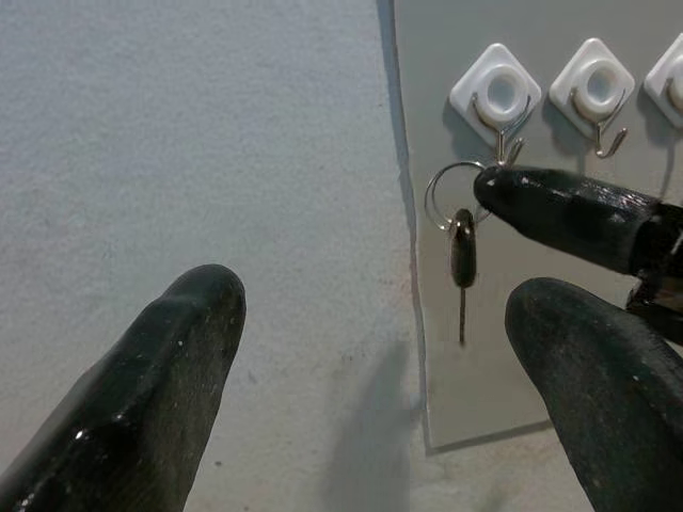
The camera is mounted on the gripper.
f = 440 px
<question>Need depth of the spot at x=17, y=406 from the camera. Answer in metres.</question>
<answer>0.227 metres.</answer>
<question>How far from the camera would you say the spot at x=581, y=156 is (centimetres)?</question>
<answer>25.6 centimetres.</answer>
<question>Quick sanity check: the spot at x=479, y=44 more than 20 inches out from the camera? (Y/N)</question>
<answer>N.</answer>
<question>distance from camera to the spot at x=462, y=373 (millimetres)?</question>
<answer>273 millimetres.</answer>
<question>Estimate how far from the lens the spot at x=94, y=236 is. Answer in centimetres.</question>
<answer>22.1 centimetres.</answer>
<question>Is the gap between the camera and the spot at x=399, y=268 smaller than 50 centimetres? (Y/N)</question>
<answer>Y.</answer>
